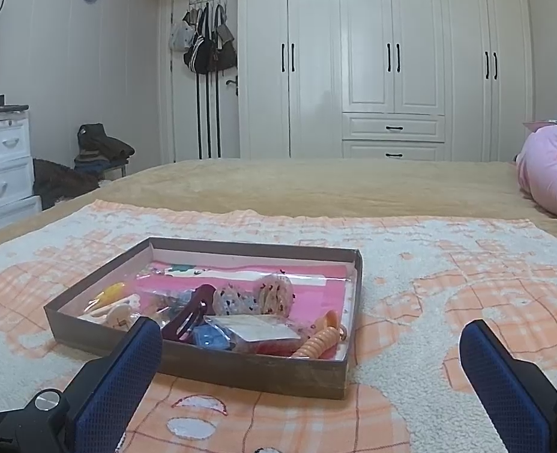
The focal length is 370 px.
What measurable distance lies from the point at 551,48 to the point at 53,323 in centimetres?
305.4

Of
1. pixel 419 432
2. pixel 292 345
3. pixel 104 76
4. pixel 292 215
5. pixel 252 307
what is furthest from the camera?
pixel 104 76

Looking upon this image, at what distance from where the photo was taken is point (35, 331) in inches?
13.15

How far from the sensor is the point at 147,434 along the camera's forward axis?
0.22 metres

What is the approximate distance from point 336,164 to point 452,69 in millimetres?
1606

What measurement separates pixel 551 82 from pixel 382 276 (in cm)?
266.7

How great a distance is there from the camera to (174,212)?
798mm

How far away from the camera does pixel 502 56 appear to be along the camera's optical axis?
7.449 ft

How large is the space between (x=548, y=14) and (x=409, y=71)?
1246 millimetres

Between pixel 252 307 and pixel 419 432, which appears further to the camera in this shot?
pixel 252 307

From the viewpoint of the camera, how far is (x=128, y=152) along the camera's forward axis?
239.5cm

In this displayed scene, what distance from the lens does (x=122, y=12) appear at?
2.55 m

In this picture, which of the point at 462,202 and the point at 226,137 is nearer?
the point at 462,202

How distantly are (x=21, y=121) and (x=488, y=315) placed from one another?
1911 millimetres

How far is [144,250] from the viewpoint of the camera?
1.662ft

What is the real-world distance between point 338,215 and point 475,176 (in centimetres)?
82.9

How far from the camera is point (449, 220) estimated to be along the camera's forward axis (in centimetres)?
67.9

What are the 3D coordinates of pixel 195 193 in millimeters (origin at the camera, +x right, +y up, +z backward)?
(-238, 95, -1040)

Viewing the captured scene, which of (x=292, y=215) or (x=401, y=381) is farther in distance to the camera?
(x=292, y=215)

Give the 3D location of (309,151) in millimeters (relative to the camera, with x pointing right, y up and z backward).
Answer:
(233, 571, -2777)

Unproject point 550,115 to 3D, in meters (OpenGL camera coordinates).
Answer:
(1.997, 0.827, -2.098)

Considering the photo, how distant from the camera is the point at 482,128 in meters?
2.47

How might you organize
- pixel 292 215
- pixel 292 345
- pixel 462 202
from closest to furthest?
pixel 292 345 → pixel 292 215 → pixel 462 202
